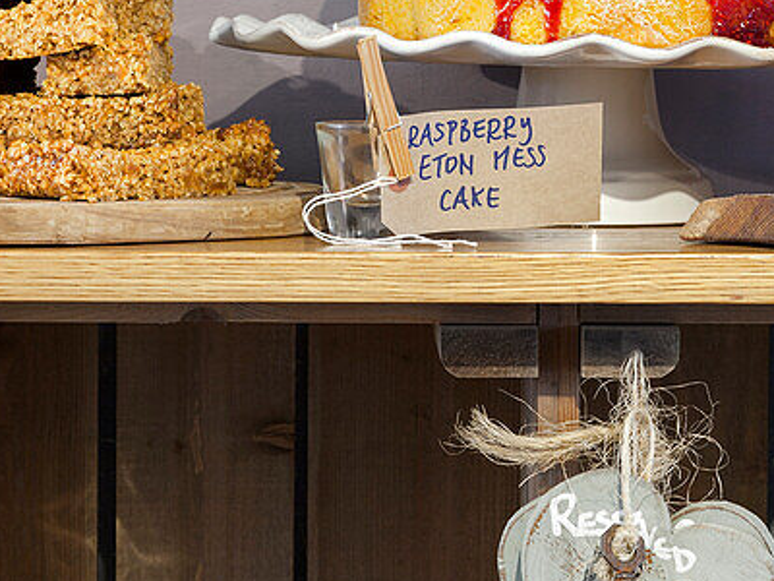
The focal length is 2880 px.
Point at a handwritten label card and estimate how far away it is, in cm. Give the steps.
Pixel: (500, 169)
Opposite edges: (387, 198), (598, 157)
Size in the image = sqrt((598 - 387)**2 + (198 - 157)**2) = 215 px
Real size ~ 9.9 cm
Depth = focal length * real size / size in the image = 2880 * 9.9 / 215 = 132.6 cm
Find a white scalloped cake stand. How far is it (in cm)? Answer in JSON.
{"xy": [575, 80], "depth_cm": 143.8}
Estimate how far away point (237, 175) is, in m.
1.43
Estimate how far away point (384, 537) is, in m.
1.62
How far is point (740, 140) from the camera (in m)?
1.63
